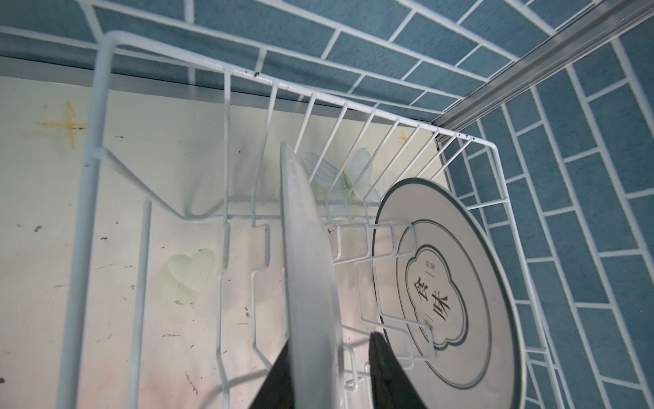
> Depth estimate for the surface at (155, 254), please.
18.4 centimeters
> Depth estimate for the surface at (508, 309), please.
10.8 centimeters
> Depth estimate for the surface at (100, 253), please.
16.8 centimeters
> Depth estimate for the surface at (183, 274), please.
19.0 centimeters
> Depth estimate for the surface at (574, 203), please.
32.4 centimeters
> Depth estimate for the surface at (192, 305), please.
18.8 centimeters
